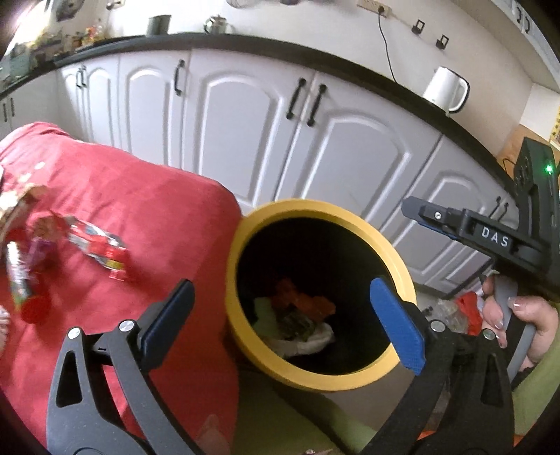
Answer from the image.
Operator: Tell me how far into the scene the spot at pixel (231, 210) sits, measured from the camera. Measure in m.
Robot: 0.24 m
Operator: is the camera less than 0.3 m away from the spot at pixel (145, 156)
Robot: No
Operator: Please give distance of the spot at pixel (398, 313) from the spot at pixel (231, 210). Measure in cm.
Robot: 20 cm
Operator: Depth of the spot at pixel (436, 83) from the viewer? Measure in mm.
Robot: 614 mm
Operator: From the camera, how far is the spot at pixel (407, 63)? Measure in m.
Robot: 0.70 m
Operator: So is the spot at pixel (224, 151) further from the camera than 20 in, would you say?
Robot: Yes
